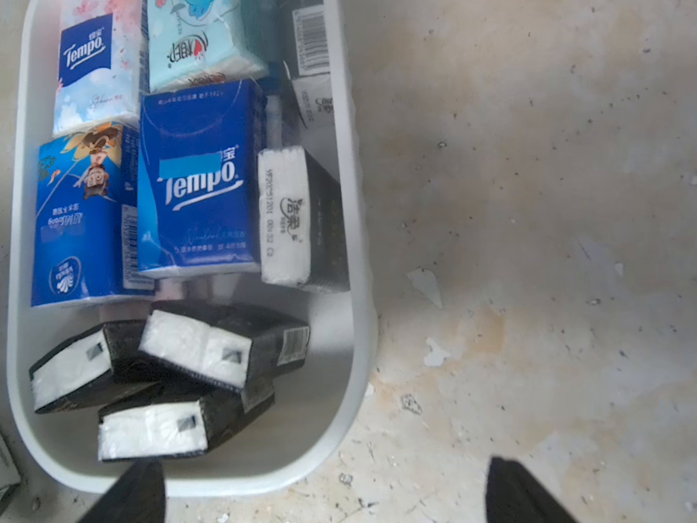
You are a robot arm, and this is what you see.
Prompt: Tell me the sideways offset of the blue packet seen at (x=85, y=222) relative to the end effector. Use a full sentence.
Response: With respect to the gripper tips, the lateral displacement of the blue packet seen at (x=85, y=222) is 9.7 cm left.

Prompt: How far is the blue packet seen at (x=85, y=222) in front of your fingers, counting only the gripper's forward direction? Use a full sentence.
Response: The forward distance from the fingertips along the approach axis to the blue packet seen at (x=85, y=222) is 11.4 cm.

